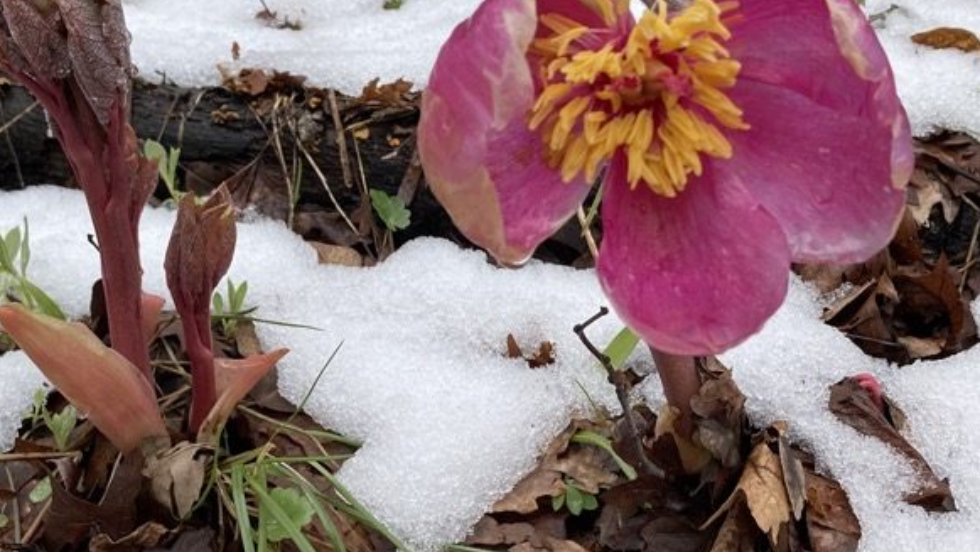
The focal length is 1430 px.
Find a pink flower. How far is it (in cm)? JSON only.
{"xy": [673, 140], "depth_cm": 28.6}
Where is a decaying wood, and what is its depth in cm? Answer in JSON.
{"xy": [199, 125], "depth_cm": 47.2}
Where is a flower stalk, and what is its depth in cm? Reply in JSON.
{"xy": [85, 115], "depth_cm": 31.6}
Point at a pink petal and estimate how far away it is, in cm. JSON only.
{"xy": [815, 115], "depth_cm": 29.5}
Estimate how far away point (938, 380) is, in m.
0.381
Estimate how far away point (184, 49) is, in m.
0.493
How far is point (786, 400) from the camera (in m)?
0.369
